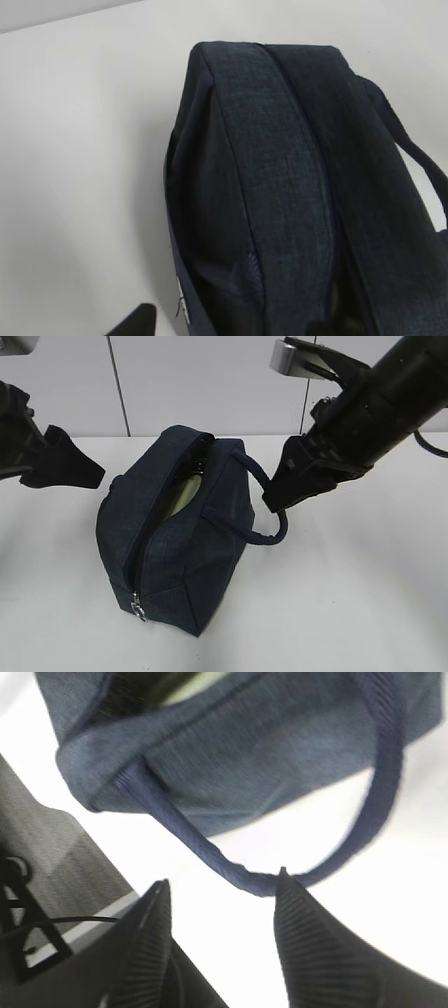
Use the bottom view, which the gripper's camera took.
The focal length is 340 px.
Please identify which of the handle at pixel (230, 871) and pixel (431, 732) is nearest the camera. Answer in a sentence. Weighing the handle at pixel (230, 871) against pixel (431, 732) for camera distance, the nearer is the handle at pixel (230, 871).
Who is nearer to the camera, pixel (247, 805) or pixel (306, 840)? Answer in a sentence. For pixel (247, 805) versus pixel (306, 840), closer to the camera is pixel (247, 805).
Find the distance between pixel (25, 853) and the camera. In centimeters, please. Answer in a sentence. Measured from the camera, pixel (25, 853) is 155.6 cm away.
Pixel (5, 828) and pixel (277, 962): which one is nearer to the camera? Answer in a sentence. Between pixel (5, 828) and pixel (277, 962), the one closer to the camera is pixel (277, 962).
i need the depth for pixel (411, 853)
In centimeters, please. Answer in a sentence. The camera is separated from pixel (411, 853) by 28.6 cm.
How far are pixel (277, 962) and the handle at pixel (230, 871) from each other in centimeters? Answer in a sentence. Between pixel (277, 962) and the handle at pixel (230, 871), the distance is 18.2 cm.
I need the actual distance from pixel (411, 853) to pixel (431, 732), not the on-screen one. In centimeters, please. Answer in a sentence. The distance from pixel (411, 853) to pixel (431, 732) is 10.1 cm.
